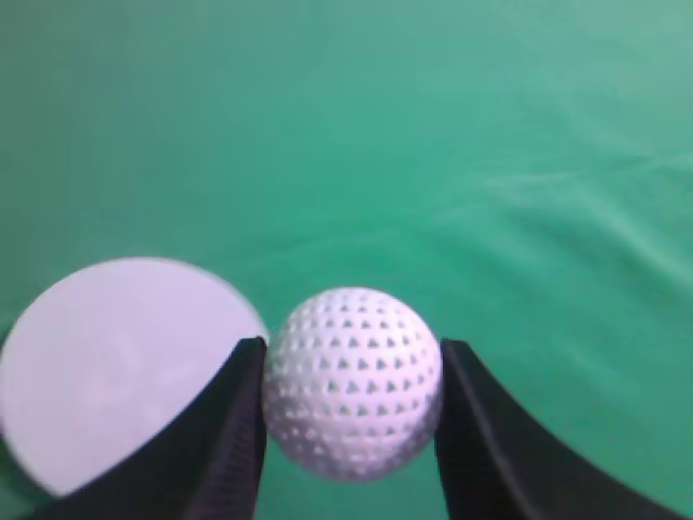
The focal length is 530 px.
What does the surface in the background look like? It is a green surface that looks like cloth, with some faint wrinkles.
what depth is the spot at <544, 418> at Roughly 10.4 in.
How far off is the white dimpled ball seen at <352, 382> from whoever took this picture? Roughly 4.0 in.
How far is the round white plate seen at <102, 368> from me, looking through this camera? Roughly 9.6 in.
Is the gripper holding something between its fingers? Yes, the gripper is holding something between its fingers.
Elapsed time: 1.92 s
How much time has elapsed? 1.92 s
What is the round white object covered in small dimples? A dimpled ball, like a golf ball
